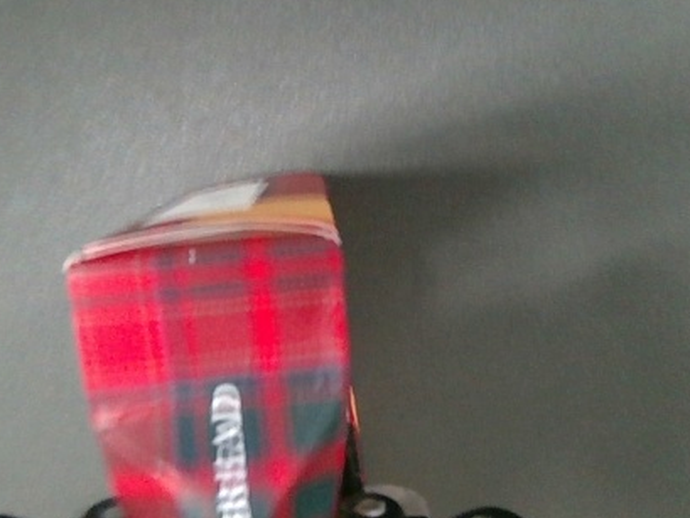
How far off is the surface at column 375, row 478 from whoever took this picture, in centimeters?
21.2 centimeters
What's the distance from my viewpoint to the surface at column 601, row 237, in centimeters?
19.5 centimeters
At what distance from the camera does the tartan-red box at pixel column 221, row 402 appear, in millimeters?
95 millimeters
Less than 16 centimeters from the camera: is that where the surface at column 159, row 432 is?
yes
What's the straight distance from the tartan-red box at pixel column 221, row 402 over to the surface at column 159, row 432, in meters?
0.010 meters
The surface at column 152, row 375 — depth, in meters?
0.095 meters
